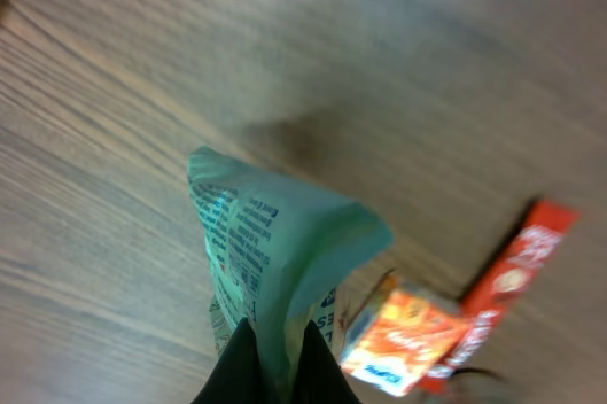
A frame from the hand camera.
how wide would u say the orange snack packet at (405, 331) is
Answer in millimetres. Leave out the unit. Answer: 64
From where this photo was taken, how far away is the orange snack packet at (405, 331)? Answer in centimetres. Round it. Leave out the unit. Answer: 25
